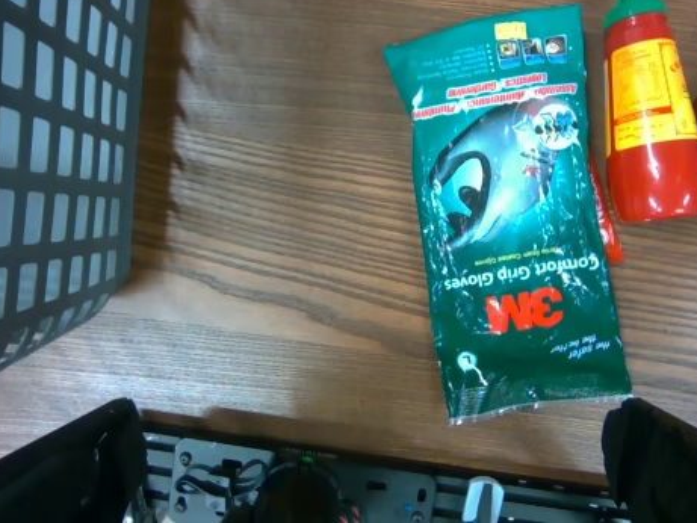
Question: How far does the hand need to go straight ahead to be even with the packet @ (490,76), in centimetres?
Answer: 28.8 cm

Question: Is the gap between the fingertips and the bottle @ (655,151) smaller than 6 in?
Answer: no

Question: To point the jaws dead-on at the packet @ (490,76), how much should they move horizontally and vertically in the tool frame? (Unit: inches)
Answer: right 2.9 in / up 1.3 in

